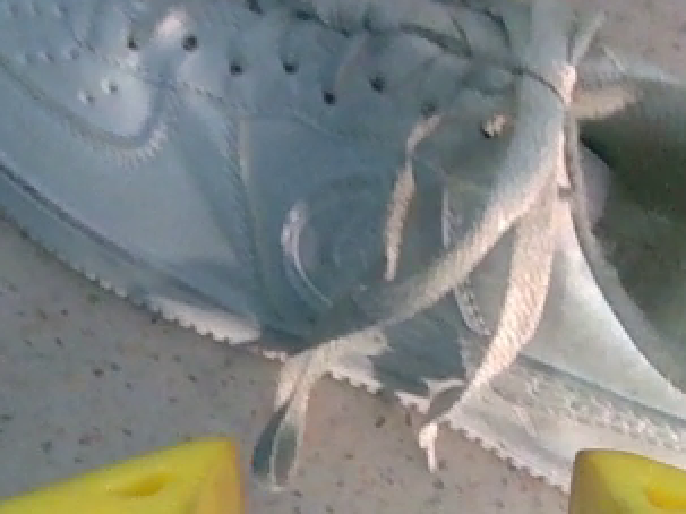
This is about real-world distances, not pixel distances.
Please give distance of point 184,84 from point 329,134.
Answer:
Approximately 3.8 cm
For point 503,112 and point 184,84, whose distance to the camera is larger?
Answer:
Point 184,84
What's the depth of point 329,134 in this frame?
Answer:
Approximately 18.0 cm
